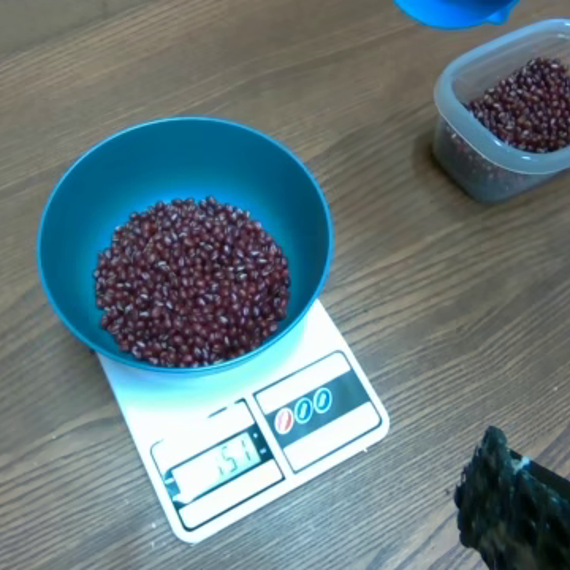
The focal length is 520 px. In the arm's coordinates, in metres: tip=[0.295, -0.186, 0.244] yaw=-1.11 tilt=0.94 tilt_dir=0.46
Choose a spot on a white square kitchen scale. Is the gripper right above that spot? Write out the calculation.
White square kitchen scale: at (244, 429)
Going straight down, the gripper lands at: (223, 530)
Error right in the image: about 0.012 m
Error up in the image: about 0.058 m
Image right, in the arm's axes = (cos(yaw), sin(yaw)) = (cos(-1.11), sin(-1.11)) = (0.445, -0.896)
Image up, in the arm's axes = (-sin(yaw), cos(yaw)) = (0.896, 0.445)
Move = error right * image right + error up * image up = 0.012 * (0.445, -0.896) + 0.058 * (0.896, 0.445) = (0.057, 0.015) m
Goal = tip + move = (0.295, -0.186) + (0.057, 0.015) = (0.352, -0.171) m
Distance to move = sqrt(0.057^2 + 0.015^2) = 0.059 m
Lined up (within 0.02 m)? 0.059 >= 0.02, so no
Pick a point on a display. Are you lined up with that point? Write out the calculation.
Display: at (225, 459)
Going straight down, the gripper lands at: (223, 530)
Error right in the image: about 0.001 m
Error up in the image: about 0.040 m
Image right, in the arm's axes = (cos(yaw), sin(yaw)) = (cos(-1.11), sin(-1.11)) = (0.445, -0.896)
Image up, in the arm's axes = (-sin(yaw), cos(yaw)) = (0.896, 0.445)
Move = error right * image right + error up * image up = 0.001 * (0.445, -0.896) + 0.040 * (0.896, 0.445) = (0.036, 0.017) m
Goal = tip + move = (0.295, -0.186) + (0.036, 0.017) = (0.331, -0.169) m
Distance to move = sqrt(0.036^2 + 0.017^2) = 0.040 m
Lined up (within 0.02 m)? 0.040 >= 0.02, so no
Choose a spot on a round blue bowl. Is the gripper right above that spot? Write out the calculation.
Round blue bowl: at (184, 157)
Going straight down, the gripper lands at: (223, 530)
Error right in the image: about -0.031 m
Error up in the image: about 0.226 m
Image right, in the arm's axes = (cos(yaw), sin(yaw)) = (cos(-1.11), sin(-1.11)) = (0.445, -0.896)
Image up, in the arm's axes = (-sin(yaw), cos(yaw)) = (0.896, 0.445)
Move = error right * image right + error up * image up = -0.031 * (0.445, -0.896) + 0.226 * (0.896, 0.445) = (0.189, 0.128) m
Goal = tip + move = (0.295, -0.186) + (0.189, 0.128) = (0.484, -0.058) m
Distance to move = sqrt(0.189^2 + 0.128^2) = 0.228 m
Lined up (within 0.02 m)? 0.228 >= 0.02, so no
